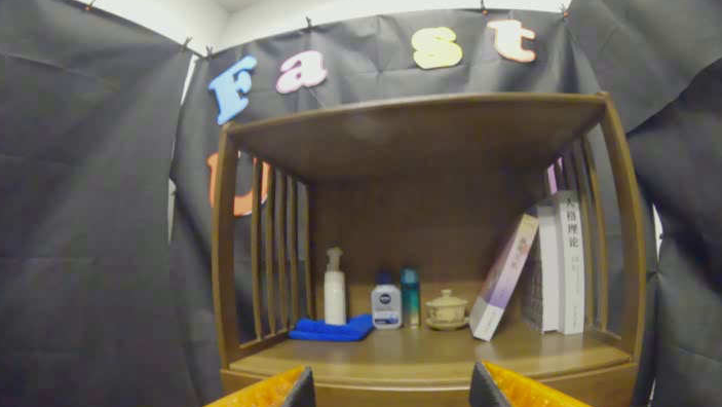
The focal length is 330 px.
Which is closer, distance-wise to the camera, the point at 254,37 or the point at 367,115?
the point at 367,115

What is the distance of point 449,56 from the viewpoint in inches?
49.59

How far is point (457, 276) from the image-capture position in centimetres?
65.4

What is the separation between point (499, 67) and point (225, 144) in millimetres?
1196

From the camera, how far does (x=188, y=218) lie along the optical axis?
3.726 feet

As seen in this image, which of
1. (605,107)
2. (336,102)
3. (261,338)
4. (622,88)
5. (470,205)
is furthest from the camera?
(336,102)

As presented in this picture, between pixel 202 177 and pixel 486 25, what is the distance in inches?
58.06

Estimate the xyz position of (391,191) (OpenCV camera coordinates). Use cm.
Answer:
(6.7, -3.0, 72.8)

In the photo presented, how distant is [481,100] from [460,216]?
0.35 meters

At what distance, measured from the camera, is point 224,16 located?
229.1 centimetres

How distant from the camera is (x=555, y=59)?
1138 millimetres

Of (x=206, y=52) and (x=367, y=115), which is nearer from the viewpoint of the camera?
(x=367, y=115)

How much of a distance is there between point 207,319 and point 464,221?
3.153ft

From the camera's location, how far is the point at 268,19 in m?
2.09

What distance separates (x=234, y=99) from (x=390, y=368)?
4.532 ft

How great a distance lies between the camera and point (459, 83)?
47.42 inches

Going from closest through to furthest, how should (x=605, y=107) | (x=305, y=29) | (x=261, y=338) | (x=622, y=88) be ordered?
(x=605, y=107), (x=261, y=338), (x=622, y=88), (x=305, y=29)

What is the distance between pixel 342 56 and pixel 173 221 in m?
1.07

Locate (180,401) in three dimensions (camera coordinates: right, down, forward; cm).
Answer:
(-78.0, 88.4, 95.6)

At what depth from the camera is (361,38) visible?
1386 millimetres

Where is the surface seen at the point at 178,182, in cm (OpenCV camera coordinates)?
(-73.2, -11.5, 117.6)

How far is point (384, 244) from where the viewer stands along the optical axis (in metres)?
0.71

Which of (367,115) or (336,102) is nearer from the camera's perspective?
(367,115)
